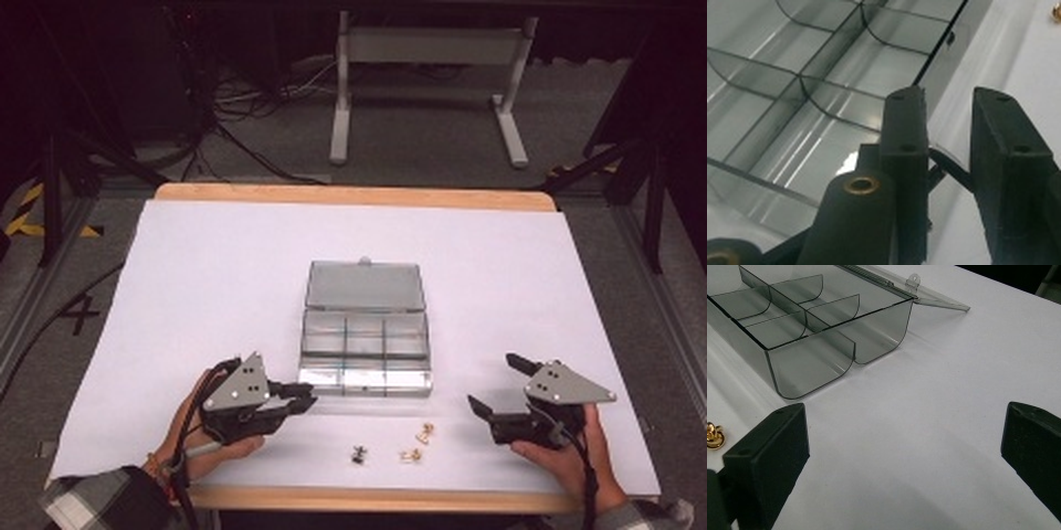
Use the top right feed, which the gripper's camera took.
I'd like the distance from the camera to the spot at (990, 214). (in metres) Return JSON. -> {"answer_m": 0.086}
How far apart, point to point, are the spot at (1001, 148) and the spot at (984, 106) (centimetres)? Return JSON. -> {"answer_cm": 1.8}
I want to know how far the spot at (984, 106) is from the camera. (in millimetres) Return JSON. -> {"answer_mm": 95}
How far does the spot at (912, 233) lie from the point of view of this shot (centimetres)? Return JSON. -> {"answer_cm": 8.2}
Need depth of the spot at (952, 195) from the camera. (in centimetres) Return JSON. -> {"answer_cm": 17.0}
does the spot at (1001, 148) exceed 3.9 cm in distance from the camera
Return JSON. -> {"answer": true}
